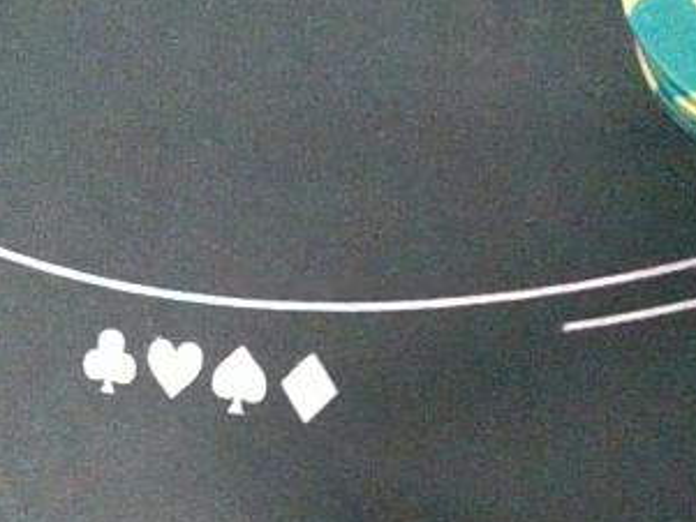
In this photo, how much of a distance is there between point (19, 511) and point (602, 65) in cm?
10.7

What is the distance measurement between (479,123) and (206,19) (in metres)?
0.044

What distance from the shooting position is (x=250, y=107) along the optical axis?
0.434ft

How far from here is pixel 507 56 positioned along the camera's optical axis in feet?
0.399

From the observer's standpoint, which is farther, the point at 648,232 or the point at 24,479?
the point at 24,479

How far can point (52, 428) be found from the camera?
0.137 metres

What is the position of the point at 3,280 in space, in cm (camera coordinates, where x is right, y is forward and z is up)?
(-5.5, 14.3, -0.3)

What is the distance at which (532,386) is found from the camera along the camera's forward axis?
0.380 ft

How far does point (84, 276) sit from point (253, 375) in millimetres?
32

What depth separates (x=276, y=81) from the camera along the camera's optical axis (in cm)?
13.2

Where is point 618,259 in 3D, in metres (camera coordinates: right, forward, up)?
(0.034, 0.114, 0.000)

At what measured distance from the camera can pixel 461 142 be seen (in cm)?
12.2

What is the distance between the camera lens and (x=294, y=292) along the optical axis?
0.127 meters

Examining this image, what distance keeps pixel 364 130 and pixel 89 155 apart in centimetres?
4.4

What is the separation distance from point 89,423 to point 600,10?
0.303 ft

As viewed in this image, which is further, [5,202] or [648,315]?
[5,202]

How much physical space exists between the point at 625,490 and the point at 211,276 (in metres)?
0.064

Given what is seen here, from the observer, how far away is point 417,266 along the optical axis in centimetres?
12.2

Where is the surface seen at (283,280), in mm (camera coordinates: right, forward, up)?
(-9, 128, -3)

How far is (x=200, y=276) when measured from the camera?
0.132 metres
